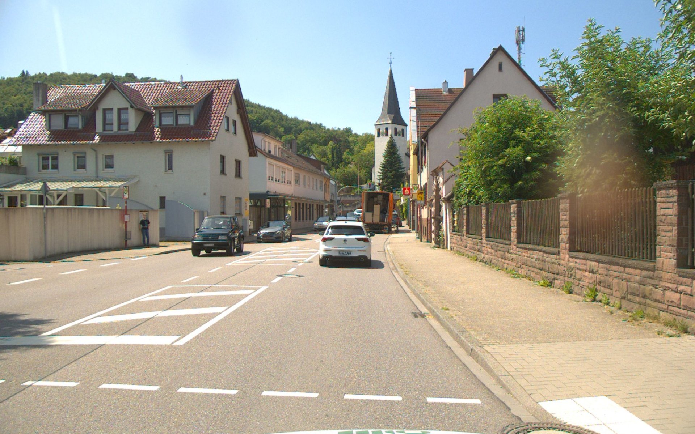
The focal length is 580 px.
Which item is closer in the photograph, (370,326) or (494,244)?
(370,326)

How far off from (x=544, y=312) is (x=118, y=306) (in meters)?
7.07

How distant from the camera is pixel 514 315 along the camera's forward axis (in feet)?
29.5

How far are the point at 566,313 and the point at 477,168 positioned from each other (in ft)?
37.8

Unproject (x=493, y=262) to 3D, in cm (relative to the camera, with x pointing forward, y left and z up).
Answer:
(1722, -414, -138)

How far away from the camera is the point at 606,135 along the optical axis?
10877 mm

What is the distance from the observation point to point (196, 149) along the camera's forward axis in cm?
4133

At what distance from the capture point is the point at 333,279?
1515cm

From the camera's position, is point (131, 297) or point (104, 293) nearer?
point (131, 297)

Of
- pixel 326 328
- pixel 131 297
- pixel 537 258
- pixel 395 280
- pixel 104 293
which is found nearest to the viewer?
pixel 326 328

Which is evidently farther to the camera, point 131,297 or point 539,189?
point 539,189

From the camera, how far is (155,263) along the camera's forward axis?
21.6m

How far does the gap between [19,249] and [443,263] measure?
16.8 meters

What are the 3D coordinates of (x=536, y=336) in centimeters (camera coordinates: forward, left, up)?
(733, -230, -148)

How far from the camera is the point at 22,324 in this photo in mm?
8365

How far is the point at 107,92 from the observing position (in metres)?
42.0

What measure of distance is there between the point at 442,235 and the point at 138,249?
1532 centimetres

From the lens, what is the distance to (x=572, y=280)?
10956 mm

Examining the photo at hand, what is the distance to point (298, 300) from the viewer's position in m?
11.2

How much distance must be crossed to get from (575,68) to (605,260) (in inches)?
146

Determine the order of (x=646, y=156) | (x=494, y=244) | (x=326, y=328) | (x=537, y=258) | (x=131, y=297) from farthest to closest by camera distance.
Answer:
(x=494, y=244) → (x=537, y=258) → (x=131, y=297) → (x=646, y=156) → (x=326, y=328)

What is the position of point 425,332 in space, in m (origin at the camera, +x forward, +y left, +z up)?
(8.19, -1.01, -1.59)

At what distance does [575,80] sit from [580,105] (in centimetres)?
134
